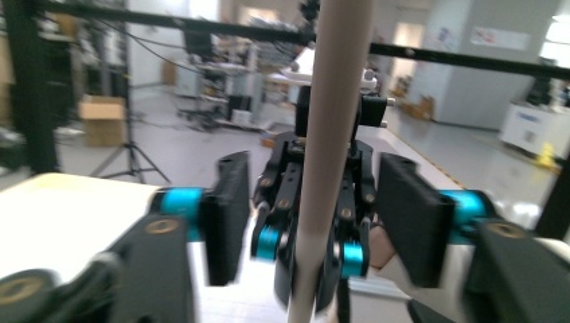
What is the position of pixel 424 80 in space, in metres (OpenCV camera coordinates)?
(2.159, -1.262, 4.515)

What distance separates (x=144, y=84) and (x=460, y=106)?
186.05 inches

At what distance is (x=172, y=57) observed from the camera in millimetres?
3772

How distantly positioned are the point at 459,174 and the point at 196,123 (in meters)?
2.927

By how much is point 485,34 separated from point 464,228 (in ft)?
17.876

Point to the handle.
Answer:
(326, 167)

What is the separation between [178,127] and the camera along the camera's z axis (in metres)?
3.319

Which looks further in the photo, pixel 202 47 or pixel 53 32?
pixel 202 47

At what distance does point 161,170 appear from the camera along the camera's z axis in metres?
2.183

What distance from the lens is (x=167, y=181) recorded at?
2.003 m

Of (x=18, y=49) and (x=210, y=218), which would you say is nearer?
(x=210, y=218)

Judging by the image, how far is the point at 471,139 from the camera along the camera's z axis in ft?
14.186

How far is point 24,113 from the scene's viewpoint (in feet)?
3.505

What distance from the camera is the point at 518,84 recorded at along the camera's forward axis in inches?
164.08

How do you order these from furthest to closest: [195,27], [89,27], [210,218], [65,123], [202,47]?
[202,47], [89,27], [65,123], [195,27], [210,218]

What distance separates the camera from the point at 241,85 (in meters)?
3.679

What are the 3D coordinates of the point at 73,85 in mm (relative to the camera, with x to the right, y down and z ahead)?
(-2079, -743, 2837)

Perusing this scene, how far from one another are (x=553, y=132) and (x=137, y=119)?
481.7cm
